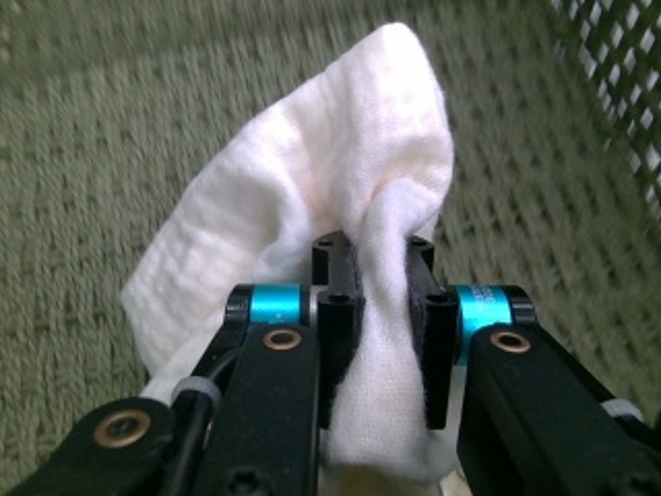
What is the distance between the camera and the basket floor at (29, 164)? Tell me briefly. Depth: 181mm.
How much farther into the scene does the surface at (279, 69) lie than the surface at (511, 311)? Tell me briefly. by 110mm
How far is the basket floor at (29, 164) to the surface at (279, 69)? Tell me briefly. Roughly 111mm.
